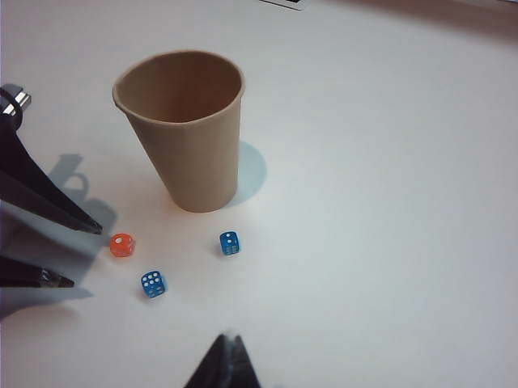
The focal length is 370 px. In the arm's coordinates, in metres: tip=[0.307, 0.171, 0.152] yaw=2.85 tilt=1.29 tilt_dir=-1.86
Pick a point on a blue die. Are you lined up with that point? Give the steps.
Blue die: at (229, 240)
Going straight down, the gripper lands: below the picture
Gap right in the picture ≈ -0.018 m
Gap up in the picture ≈ 0.103 m
Picture right, in the arm's axes = (cos(yaw), sin(yaw)) = (cos(2.85), sin(2.85)) = (-0.958, 0.287)
Picture up, in the arm's axes = (-sin(yaw), cos(yaw)) = (-0.287, -0.958)
Move = gap right · picture right + gap up · picture up = -0.018 · (-0.958, 0.287) + 0.103 · (-0.287, -0.958) = (-0.012, -0.104) m
Goal = tip + move = (0.307, 0.171) + (-0.012, -0.104) = (0.295, 0.067) m
Distance to move = √((-0.012)² + (-0.104)²) = 0.105 m
Lined up (within 0.02 m)? 0.105 ≥ 0.02, so no
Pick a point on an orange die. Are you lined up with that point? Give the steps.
Orange die: at (121, 242)
Going straight down, the gripper lands: below the picture
Gap right in the picture ≈ -0.090 m
Gap up in the picture ≈ 0.101 m
Picture right, in the arm's axes = (cos(yaw), sin(yaw)) = (cos(2.85), sin(2.85)) = (-0.958, 0.287)
Picture up, in the arm's axes = (-sin(yaw), cos(yaw)) = (-0.287, -0.958)
Move = gap right · picture right + gap up · picture up = -0.090 · (-0.958, 0.287) + 0.101 · (-0.287, -0.958) = (0.057, -0.123) m
Goal = tip + move = (0.307, 0.171) + (0.057, -0.123) = (0.364, 0.048) m
Distance to move = √(0.057² + (-0.123)²) = 0.136 m
Lined up (within 0.02 m)? 0.136 ≥ 0.02, so no
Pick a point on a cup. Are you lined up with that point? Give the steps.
Cup: at (179, 97)
Going straight down, the gripper lands: below the picture
Gap right in the picture ≈ -0.056 m
Gap up in the picture ≈ 0.186 m
Picture right, in the arm's axes = (cos(yaw), sin(yaw)) = (cos(2.85), sin(2.85)) = (-0.958, 0.287)
Picture up, in the arm's axes = (-sin(yaw), cos(yaw)) = (-0.287, -0.958)
Move = gap right · picture right + gap up · picture up = -0.056 · (-0.958, 0.287) + 0.186 · (-0.287, -0.958) = (0.000, -0.194) m
Goal = tip + move = (0.307, 0.171) + (0.000, -0.194) = (0.307, -0.023) m
Distance to move = √(0.000² + (-0.194)²) = 0.194 m
Lined up (within 0.02 m)? 0.194 ≥ 0.02, so no
